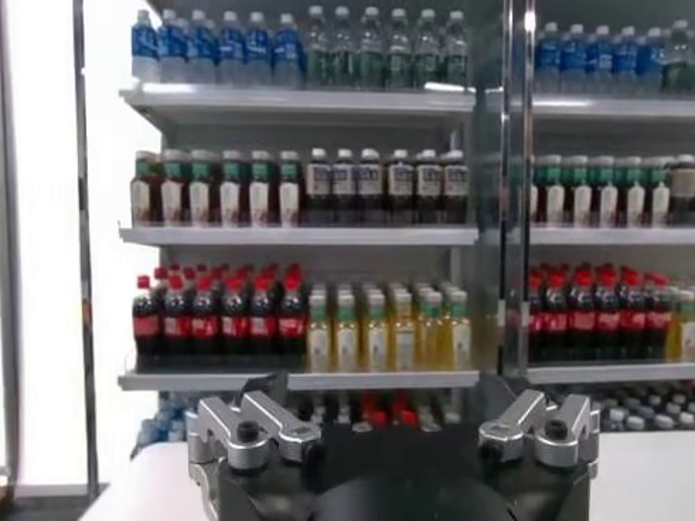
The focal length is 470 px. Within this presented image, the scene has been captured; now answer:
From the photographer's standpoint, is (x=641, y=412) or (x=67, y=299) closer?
(x=641, y=412)

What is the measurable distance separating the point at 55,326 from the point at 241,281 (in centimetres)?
100.6

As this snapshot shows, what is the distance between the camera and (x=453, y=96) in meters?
1.181

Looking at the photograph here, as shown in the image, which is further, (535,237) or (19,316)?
(19,316)

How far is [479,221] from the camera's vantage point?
117.4cm

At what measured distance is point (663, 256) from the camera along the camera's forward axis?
1560 millimetres

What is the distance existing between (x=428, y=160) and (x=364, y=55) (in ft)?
1.031

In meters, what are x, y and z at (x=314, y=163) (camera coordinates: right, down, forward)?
(-0.081, -0.243, 1.186)

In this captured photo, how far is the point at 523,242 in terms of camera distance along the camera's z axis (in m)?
1.073

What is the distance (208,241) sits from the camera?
1165mm

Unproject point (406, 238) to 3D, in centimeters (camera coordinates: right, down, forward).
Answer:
(14.8, -5.4, 115.5)

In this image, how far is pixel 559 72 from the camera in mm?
1260

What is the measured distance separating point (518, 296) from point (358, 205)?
45.5 centimetres

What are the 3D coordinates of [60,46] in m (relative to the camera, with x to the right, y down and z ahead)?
(-1.037, -0.773, 1.710)

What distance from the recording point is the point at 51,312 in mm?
1768

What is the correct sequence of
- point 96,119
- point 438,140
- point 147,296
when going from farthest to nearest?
point 96,119
point 438,140
point 147,296

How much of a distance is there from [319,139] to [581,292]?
0.881 meters

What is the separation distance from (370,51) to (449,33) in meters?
0.226

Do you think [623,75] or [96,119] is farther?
[96,119]

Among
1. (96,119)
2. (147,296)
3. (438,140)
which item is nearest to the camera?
(147,296)

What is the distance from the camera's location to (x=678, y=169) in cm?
125.0

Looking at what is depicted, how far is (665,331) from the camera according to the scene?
1.218 metres

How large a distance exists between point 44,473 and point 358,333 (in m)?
1.472
